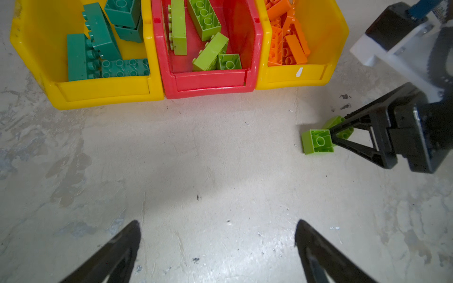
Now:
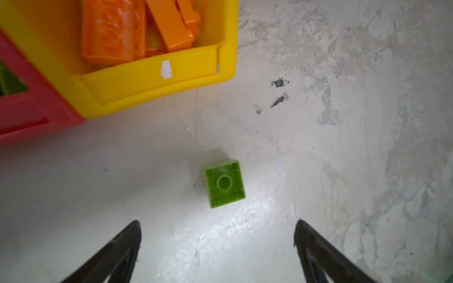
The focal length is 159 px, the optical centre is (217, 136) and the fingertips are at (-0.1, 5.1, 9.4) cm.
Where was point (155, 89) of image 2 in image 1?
[290, 81]
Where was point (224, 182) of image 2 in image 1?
[320, 140]
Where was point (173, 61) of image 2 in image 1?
[304, 68]
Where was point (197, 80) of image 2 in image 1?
[309, 81]
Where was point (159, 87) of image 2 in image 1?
[292, 80]
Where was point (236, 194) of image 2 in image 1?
[327, 149]
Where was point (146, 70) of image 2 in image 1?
[291, 70]
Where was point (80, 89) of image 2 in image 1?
[265, 72]
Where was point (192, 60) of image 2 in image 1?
[312, 70]
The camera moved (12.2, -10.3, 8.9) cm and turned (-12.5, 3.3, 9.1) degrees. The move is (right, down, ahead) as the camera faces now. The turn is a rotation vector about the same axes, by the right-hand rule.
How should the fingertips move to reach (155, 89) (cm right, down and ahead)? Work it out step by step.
In image 1: (290, 81)
Lens distortion: small
With the camera's turn undone = (290, 81) rotated by (12.5, -3.3, -9.1) degrees = (274, 29)
Parallax in x = 274 - 155 = 119 px
Pixels from centre = 274 - 217 = 57 px
Depth = (focal length * move right - pixels from centre * move ahead) / parallax = (159 * 12.2 - 57 * 8.9) / 119 = (1939.8 - 507.3) / 119 = 1432.5 / 119 = 12.0 cm
Right of the camera ~ -4.7 cm
Down from the camera ~ -3.3 cm
Offset = (right, down, depth) - fingertips = (-4.7, -3.3, 12.0) - (-0.1, 5.1, 9.4) = (-4.6, -8.4, 2.6) cm
Between the fingers? no
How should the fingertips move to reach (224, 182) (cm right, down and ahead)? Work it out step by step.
In image 1: (320, 140)
Lens distortion: small
With the camera's turn undone = (320, 140) rotated by (12.5, -3.3, -9.1) degrees = (307, 90)
Parallax in y = 90 - 182 = -92 px
Pixels from centre = 90 - 136 = -46 px
Depth = (focal length * move down - pixels from centre * move ahead) / parallax = (159 * (-10.3) - (-46) * 8.9) / (-92) = (-1637.7 - (-409.4)) / (-92) = -1228.3 / (-92) = 13.4 cm
Right of the camera ~ 0.6 cm
Down from the camera ~ 3.6 cm
Offset = (right, down, depth) - fingertips = (0.6, 3.6, 13.4) - (-0.1, 5.1, 9.4) = (0.7, -1.5, 4.0) cm
Between the fingers? no
